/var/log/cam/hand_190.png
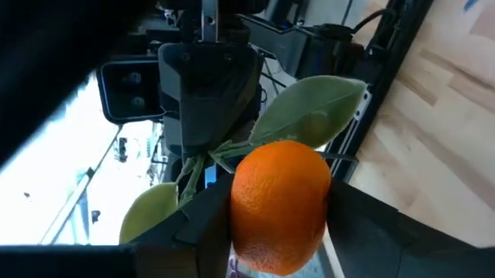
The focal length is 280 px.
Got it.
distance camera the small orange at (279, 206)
About 0.08m

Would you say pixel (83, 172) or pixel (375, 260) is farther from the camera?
Pixel (83, 172)

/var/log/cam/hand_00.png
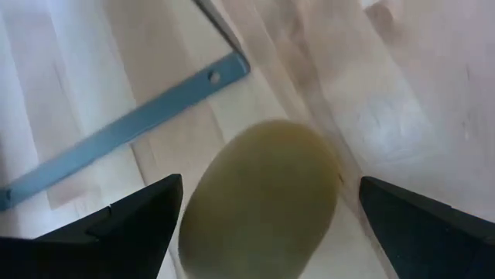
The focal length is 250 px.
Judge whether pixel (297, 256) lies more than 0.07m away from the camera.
Yep

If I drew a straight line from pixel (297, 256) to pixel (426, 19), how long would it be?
About 0.12m

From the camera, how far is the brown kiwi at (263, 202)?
About 0.11m

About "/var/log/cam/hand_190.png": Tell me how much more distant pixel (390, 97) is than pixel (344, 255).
About 0.33m

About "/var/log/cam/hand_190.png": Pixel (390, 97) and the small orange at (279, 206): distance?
About 0.40m

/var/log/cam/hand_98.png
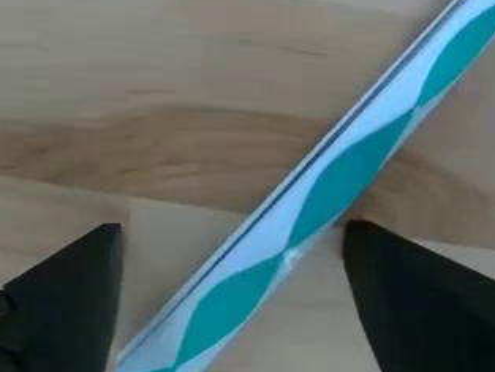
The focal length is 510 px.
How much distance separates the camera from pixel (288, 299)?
About 0.11m

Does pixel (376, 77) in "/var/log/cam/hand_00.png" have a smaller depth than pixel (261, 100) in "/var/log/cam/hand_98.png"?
Nope

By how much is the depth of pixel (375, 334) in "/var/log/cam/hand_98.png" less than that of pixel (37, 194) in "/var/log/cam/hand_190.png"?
3.27m

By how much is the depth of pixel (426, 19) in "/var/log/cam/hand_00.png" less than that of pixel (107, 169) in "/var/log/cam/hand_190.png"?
3.97m

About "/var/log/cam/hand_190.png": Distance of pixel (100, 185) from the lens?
About 3.97m

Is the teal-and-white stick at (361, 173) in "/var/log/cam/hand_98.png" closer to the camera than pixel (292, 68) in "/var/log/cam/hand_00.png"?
Yep

